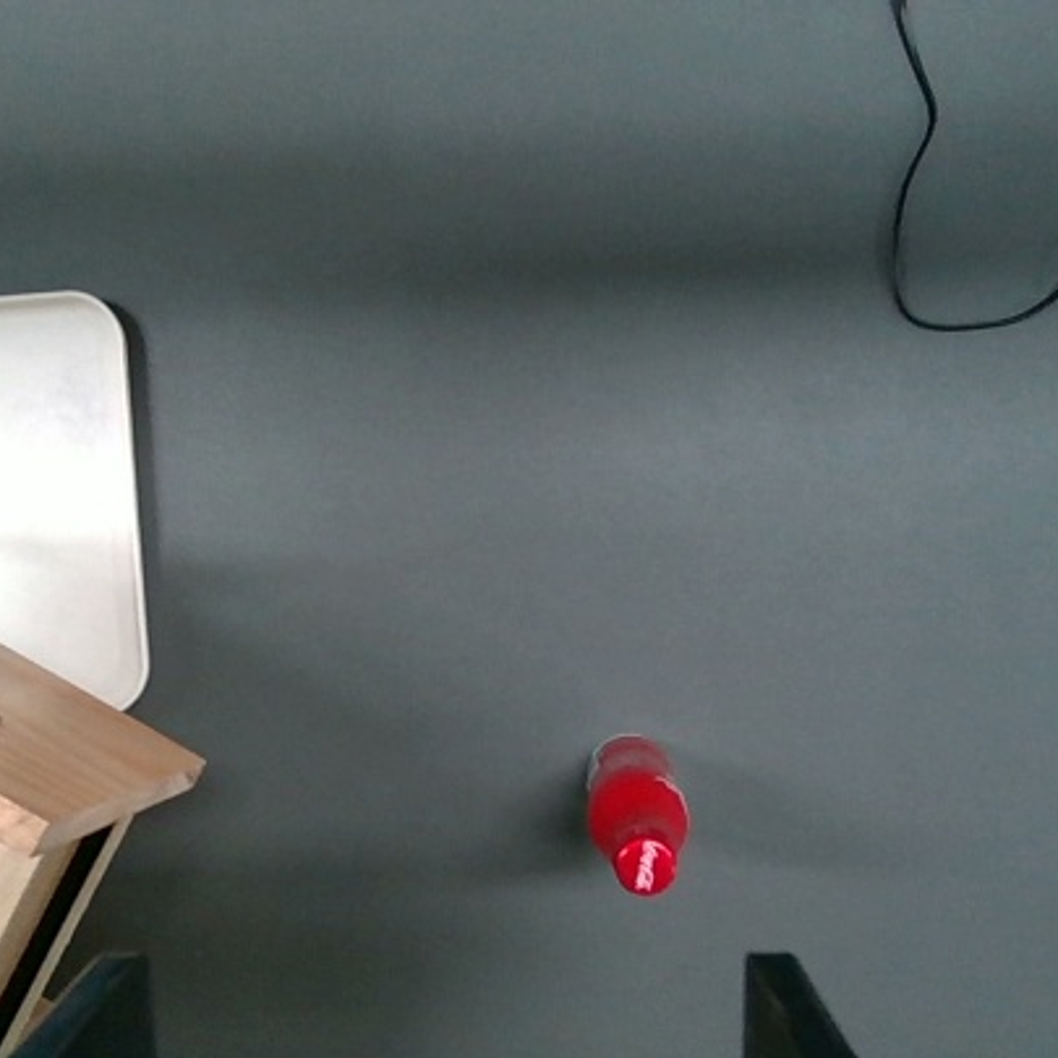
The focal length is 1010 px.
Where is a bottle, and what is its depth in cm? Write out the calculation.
Location: (636, 808)
Edges: (592, 832), (682, 797)
Size in the image = sqrt((682 - 592)**2 + (832 - 797)**2) = 97 px
Real size ~ 5.1 cm
Depth = focal length * real size / size in the image = 1010 * 5.1 / 97 = 53.1 cm
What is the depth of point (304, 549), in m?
0.635
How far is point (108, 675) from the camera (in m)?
0.648
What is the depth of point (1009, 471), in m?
0.603
